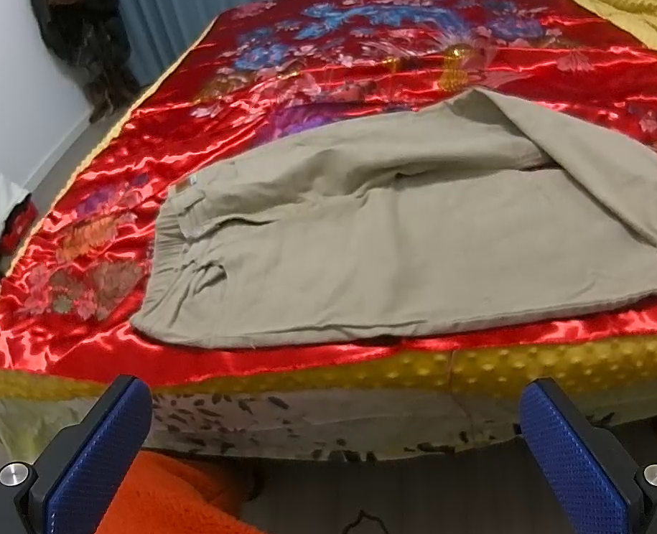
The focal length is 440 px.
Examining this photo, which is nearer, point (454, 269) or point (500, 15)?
point (454, 269)

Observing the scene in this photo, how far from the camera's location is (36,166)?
2.04m

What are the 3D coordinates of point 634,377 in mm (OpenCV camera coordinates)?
(289, 107, 334)

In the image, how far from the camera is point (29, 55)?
184.5 cm

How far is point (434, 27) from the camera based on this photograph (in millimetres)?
987

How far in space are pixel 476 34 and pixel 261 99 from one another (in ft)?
1.84

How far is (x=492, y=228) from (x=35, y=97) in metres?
2.56

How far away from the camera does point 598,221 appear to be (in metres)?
0.42

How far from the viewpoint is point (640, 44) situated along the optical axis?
29.39 inches

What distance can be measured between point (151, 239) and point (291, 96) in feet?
1.25

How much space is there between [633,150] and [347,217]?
403 millimetres

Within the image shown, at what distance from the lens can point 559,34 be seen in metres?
0.84

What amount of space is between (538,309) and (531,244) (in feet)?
0.30

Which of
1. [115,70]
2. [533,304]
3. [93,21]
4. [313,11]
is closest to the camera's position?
[533,304]

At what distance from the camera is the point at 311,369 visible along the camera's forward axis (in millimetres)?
377

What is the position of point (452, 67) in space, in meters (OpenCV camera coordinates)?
(0.232, -0.374, 0.742)

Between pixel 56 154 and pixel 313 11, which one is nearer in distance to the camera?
pixel 313 11

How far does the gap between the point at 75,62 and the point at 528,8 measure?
2.40 m

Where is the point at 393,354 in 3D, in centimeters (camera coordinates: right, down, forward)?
(5.4, 7.3, 35.8)

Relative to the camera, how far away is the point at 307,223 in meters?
0.49

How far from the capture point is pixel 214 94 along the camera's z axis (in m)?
0.90

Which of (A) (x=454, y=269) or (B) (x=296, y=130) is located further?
(B) (x=296, y=130)

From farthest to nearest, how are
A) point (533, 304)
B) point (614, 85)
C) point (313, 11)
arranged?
point (313, 11), point (614, 85), point (533, 304)
